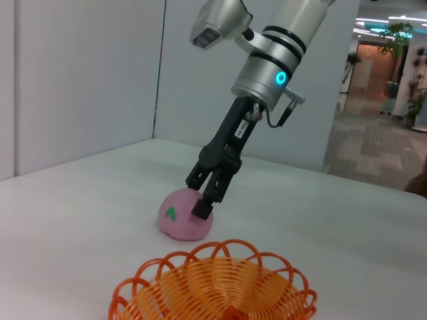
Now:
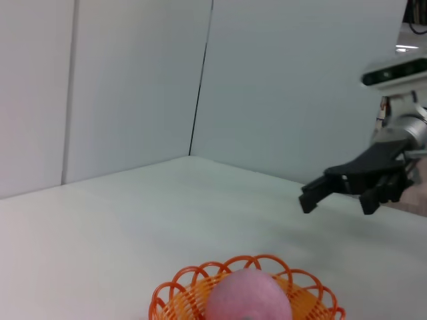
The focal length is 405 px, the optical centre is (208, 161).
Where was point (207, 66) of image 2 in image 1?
[165, 43]
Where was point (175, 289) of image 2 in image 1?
[140, 282]
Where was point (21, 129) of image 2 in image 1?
out of view
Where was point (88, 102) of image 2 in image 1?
[35, 86]
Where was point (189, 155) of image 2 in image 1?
[152, 137]
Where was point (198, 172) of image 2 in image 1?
[161, 155]
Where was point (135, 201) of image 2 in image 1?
[95, 190]
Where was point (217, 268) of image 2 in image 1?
[184, 255]
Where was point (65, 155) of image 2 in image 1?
[14, 144]
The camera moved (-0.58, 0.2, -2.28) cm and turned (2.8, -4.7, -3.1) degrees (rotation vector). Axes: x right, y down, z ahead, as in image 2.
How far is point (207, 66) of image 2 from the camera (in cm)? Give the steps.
Same point in image 1: (165, 43)
Lens distortion: small
Corrected for the turn = (165, 43) rotated by (-2.8, 4.7, 3.1) degrees = (204, 63)
Disparity in x = 204 - 207 = -3 px, too small to triangulate
Depth ≈ 86.3 cm
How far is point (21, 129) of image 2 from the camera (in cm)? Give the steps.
Same point in image 1: out of view, so can't triangulate
Depth ≈ 51.6 cm
